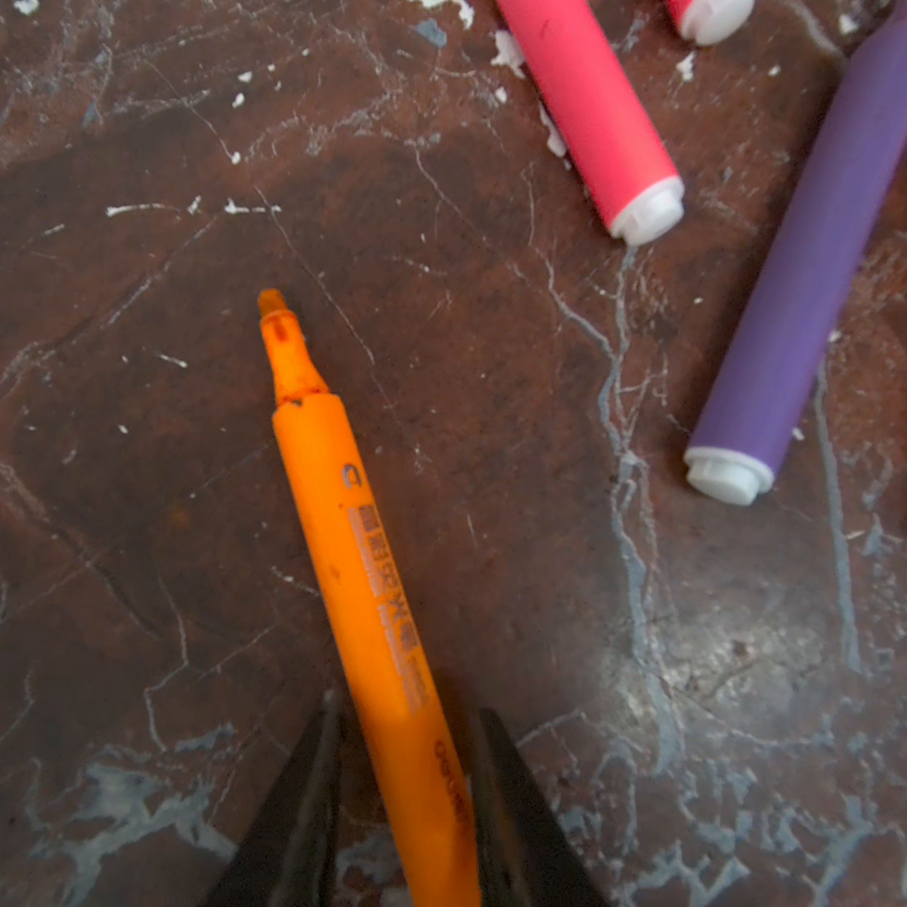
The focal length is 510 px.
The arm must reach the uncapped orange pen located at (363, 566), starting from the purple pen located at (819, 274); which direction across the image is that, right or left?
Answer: left
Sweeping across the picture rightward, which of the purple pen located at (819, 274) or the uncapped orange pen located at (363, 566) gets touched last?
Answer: the purple pen
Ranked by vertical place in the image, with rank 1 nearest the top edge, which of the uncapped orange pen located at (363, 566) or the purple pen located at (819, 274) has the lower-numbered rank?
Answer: the purple pen
